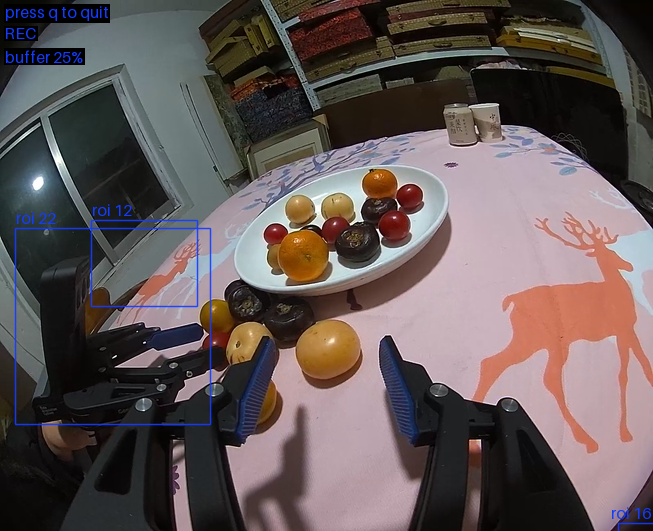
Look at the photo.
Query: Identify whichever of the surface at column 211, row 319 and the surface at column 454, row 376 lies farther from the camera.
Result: The surface at column 211, row 319.
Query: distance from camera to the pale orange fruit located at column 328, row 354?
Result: 15.1 cm.
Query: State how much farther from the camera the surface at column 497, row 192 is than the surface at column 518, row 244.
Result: 7.3 cm.
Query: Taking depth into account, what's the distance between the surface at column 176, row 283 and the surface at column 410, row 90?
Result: 135.5 cm.
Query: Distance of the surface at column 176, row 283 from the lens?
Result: 37.3 cm.
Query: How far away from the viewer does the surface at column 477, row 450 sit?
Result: 9.0 cm.
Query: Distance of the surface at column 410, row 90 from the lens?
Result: 99.1 cm.
